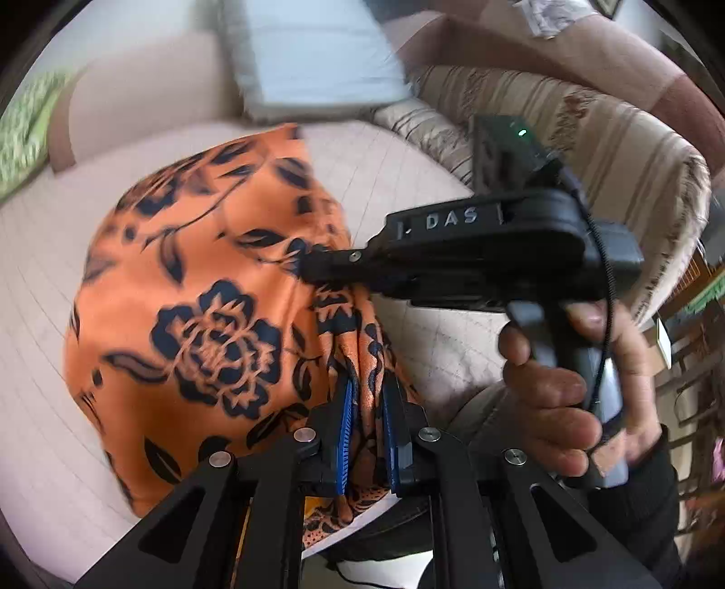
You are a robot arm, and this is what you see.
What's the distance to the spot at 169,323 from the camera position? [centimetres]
About 13.6 centimetres from the camera.
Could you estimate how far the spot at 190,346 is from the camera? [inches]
Close to 5.4 inches.
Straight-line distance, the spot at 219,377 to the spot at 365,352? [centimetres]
That's roughly 8.4 centimetres.
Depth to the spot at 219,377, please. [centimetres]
Around 13.8 centimetres.
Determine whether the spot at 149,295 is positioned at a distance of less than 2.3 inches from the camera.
no
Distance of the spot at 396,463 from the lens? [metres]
Roughly 0.073 metres.
